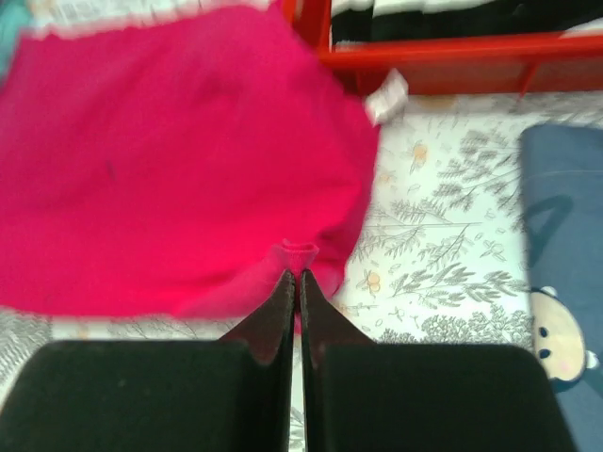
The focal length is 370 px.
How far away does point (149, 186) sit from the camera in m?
0.396

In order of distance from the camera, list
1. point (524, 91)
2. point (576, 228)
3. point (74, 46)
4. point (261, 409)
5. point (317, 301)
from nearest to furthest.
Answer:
point (261, 409) < point (317, 301) < point (576, 228) < point (524, 91) < point (74, 46)

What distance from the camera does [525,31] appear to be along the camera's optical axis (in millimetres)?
314

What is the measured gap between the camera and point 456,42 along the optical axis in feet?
0.957

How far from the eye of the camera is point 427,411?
0.030m

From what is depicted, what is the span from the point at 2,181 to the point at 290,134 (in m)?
0.393

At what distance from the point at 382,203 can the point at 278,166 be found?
10.3 cm

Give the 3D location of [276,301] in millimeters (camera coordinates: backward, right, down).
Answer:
(-108, -7, 21)

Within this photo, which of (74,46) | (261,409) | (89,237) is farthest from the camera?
(74,46)

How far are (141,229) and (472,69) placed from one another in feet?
1.146

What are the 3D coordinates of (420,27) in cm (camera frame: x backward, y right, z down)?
(-34.3, 11.1, -18.9)

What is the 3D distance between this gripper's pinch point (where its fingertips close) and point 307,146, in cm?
19.7

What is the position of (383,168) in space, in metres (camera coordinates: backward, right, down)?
(-0.355, 0.079, -0.060)

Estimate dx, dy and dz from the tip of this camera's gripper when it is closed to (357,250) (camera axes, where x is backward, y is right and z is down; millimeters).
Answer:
(-187, 52, 0)

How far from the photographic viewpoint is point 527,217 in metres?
0.298

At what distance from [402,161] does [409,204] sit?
4.5cm

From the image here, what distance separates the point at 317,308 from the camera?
0.335 ft

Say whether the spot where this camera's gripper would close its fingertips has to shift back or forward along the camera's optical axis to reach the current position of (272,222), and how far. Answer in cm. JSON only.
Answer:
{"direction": "forward", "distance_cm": 19.0}

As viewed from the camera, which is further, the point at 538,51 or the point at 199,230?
the point at 199,230

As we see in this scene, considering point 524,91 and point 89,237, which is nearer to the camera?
point 524,91

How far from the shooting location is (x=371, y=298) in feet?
1.050

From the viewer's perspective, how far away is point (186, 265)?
1.161 ft

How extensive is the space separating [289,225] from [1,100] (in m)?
0.493

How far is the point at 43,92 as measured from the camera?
1.633ft

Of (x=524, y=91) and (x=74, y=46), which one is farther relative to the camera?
(x=74, y=46)

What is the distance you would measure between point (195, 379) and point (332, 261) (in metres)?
0.285

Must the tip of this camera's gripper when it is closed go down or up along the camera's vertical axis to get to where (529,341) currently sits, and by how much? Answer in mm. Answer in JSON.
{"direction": "down", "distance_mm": 67}
